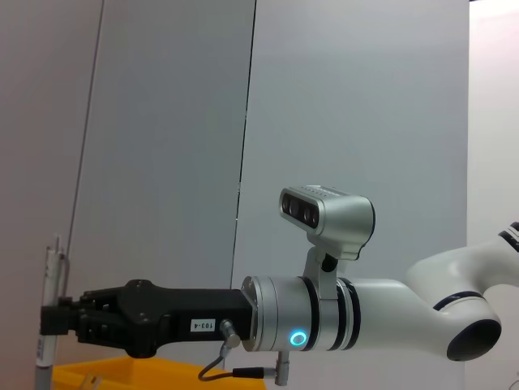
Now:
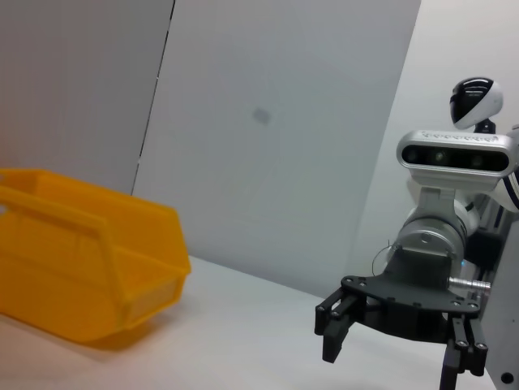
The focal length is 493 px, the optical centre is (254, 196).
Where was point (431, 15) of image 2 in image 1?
[494, 134]
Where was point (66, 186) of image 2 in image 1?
[159, 368]
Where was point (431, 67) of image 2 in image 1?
[509, 182]
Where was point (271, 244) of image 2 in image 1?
out of view
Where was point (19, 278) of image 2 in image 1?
out of view
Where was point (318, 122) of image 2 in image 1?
[394, 262]
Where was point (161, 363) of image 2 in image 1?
out of view
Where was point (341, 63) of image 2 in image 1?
[404, 203]
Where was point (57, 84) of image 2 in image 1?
[145, 273]
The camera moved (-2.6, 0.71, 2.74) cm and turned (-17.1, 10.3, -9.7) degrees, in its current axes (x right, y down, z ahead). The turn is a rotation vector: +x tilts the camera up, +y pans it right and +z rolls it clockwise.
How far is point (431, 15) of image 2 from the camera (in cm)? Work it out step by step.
Match in image 1: (494, 134)
Lens distortion: small
Corrected for the turn = (494, 134) rotated by (17.1, -10.3, 9.7) degrees = (424, 20)
Shift in x = 424 - 431 = -7 px, too small to triangulate
Estimated depth ≈ 230.0 cm
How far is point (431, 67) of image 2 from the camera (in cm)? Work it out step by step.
Match in image 1: (509, 182)
Lens distortion: small
Corrected for the turn = (509, 182) rotated by (17.1, -10.3, 9.7) degrees = (424, 72)
Shift in x = 424 - 431 = -7 px, too small to triangulate
Estimated depth ≈ 232.4 cm
